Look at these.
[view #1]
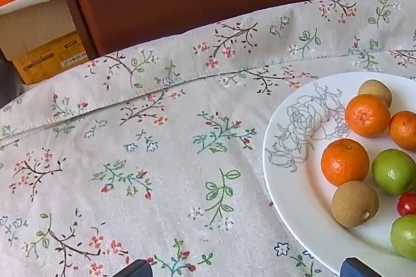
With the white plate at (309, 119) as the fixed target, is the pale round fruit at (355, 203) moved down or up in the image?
Up.
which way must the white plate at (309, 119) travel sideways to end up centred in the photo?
Left.
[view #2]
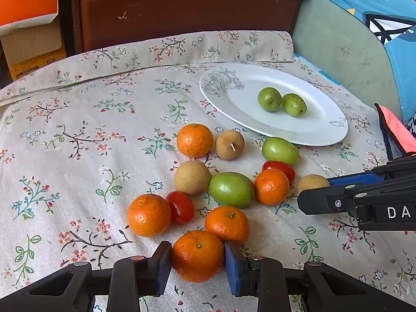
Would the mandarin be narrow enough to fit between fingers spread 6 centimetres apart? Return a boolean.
True
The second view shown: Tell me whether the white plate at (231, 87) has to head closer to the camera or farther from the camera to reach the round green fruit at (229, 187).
Closer.
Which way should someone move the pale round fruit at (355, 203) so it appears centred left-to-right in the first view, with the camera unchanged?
Left.
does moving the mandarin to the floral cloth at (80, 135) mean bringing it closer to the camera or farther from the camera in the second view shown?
Farther.
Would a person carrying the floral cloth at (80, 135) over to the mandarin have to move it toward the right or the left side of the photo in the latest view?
Right.
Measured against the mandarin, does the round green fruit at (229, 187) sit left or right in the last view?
Right.
